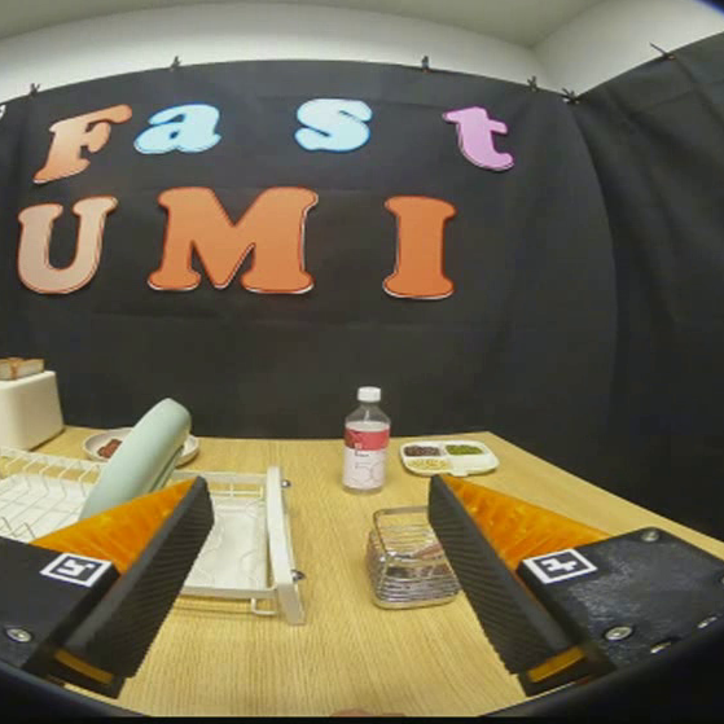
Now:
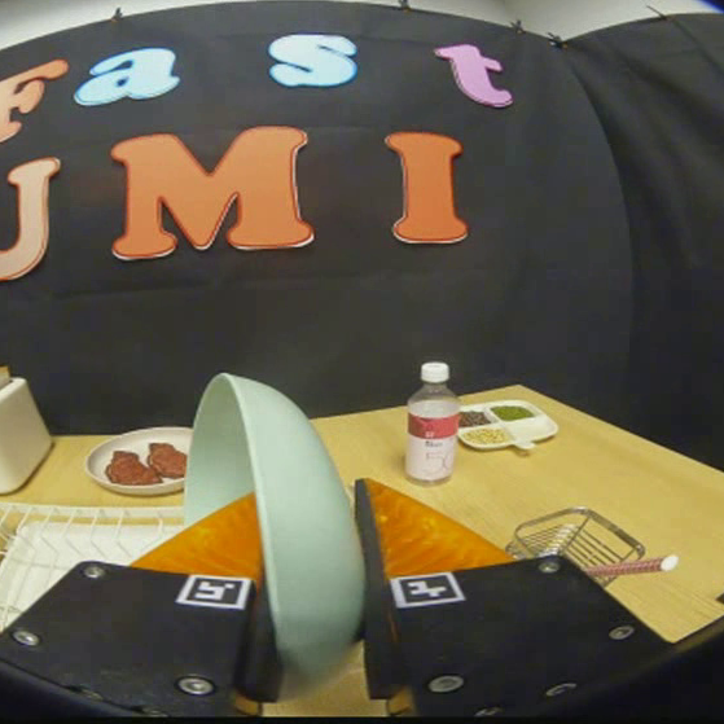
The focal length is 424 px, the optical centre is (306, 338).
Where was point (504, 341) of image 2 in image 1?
[482, 391]
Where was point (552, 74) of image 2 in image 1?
[558, 132]
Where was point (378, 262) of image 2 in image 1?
[368, 312]
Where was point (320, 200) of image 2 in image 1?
[322, 254]
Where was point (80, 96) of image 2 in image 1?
[139, 144]
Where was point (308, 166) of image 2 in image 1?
[316, 224]
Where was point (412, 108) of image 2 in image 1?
[415, 172]
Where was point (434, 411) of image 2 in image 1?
[366, 426]
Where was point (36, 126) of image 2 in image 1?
[101, 165]
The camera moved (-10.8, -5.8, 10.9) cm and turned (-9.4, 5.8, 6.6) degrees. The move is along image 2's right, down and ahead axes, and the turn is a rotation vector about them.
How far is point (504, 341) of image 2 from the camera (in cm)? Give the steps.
Match in image 1: (482, 391)
Lens distortion: too large to triangulate
Depth ≈ 81.3 cm
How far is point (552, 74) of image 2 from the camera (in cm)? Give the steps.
Match in image 1: (558, 132)
Lens distortion: too large to triangulate
Depth ≈ 69.8 cm
